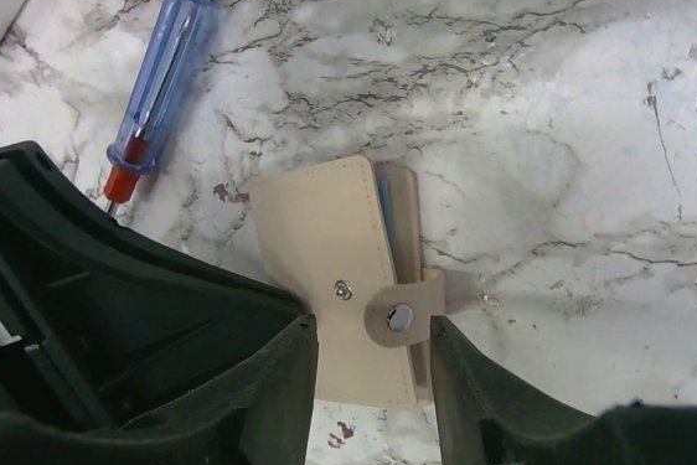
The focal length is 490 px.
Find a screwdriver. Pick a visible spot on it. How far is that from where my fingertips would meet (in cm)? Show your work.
Where the fingertips would meet: at (371, 327), depth ~ 14.9 cm
Screwdriver: at (158, 88), depth ~ 22.5 cm
Ahead = object depth - fingertip depth = 22.5 - 14.9 = 7.6 cm
Right of the fingertips ~ -10.3 cm
Down from the fingertips ~ -10.1 cm
Straight-line distance = sqrt(ahead**2 + right**2 + down**2) = sqrt(7.6**2 + (-10.3)**2 + (-10.1)**2) = 16.3 cm
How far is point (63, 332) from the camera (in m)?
0.155
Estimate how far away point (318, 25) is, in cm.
19.9
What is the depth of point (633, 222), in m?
0.161
